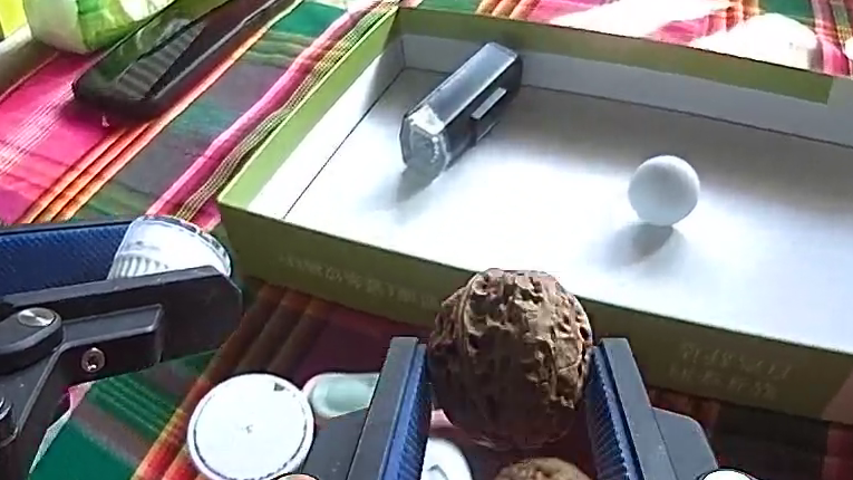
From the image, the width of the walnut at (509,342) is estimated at 2.6 centimetres.
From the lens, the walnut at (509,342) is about 10.5 centimetres away.
